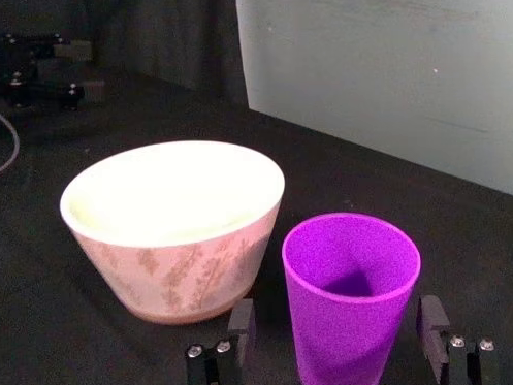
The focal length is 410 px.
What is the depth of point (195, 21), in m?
0.893
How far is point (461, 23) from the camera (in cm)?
66.2
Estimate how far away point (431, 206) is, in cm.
38.5
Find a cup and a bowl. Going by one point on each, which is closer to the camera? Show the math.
Cup: pixel (351, 264), depth ~ 22.7 cm
Bowl: pixel (171, 220), depth ~ 31.6 cm
Comparison: 22.7 < 31.6
Answer: cup
